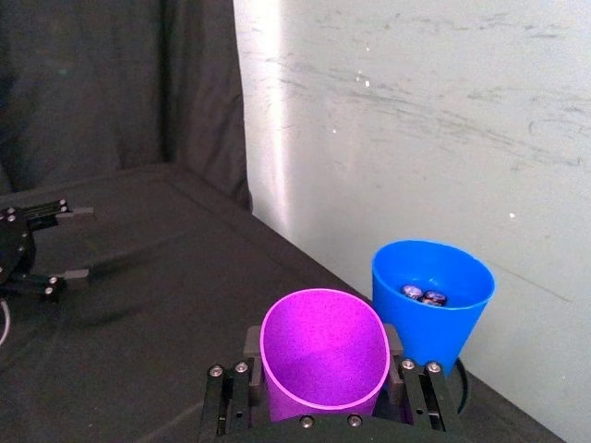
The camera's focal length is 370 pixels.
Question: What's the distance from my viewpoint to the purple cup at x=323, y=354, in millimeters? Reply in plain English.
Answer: The camera is separated from the purple cup at x=323, y=354 by 173mm.

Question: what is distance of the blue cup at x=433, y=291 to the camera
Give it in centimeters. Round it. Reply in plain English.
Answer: The blue cup at x=433, y=291 appears at a camera distance of 22cm.

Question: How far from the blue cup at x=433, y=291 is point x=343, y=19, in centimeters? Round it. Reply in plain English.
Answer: The estimated distance from the blue cup at x=433, y=291 to point x=343, y=19 is 64cm.

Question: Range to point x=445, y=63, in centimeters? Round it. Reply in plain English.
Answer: The depth of point x=445, y=63 is 55cm.

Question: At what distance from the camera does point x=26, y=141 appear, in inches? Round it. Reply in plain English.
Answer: Point x=26, y=141 has a depth from the camera of 26in.

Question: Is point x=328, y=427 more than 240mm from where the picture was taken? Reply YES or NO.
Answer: NO

